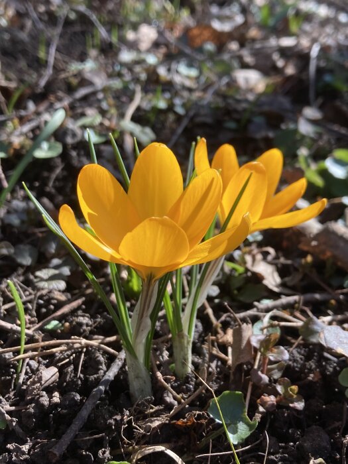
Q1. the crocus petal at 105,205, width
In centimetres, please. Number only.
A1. 1.4

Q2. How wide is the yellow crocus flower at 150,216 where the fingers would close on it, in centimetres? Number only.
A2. 5.7

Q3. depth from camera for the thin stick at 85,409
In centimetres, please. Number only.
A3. 23.9

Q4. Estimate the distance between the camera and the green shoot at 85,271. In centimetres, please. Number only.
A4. 22.8

